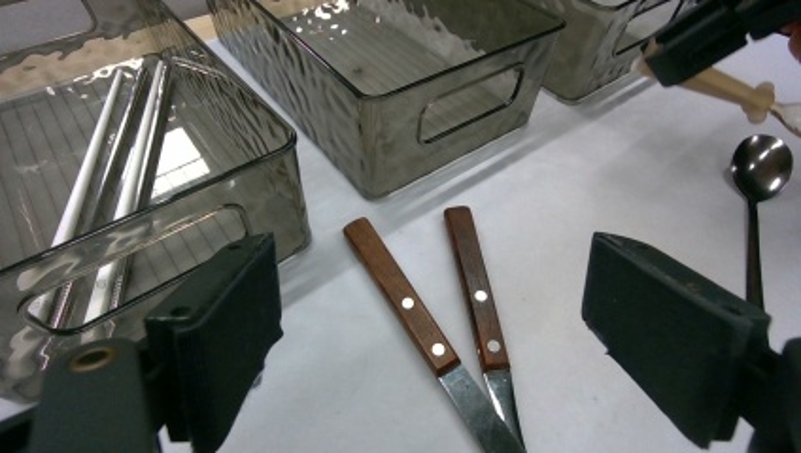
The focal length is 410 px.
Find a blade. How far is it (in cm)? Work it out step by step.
Location: (494, 435)
Edges: (467, 423), (492, 406)
Size in the image = sqrt((492 - 467)^2 + (423 - 406)^2) = 30 px
Real size: about 1.3 cm
Depth = focal length * real size / size in the image = 410 * 1.3 / 30 = 17.8 cm
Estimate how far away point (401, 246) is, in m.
0.23
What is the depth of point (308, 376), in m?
0.19
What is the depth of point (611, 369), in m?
0.20
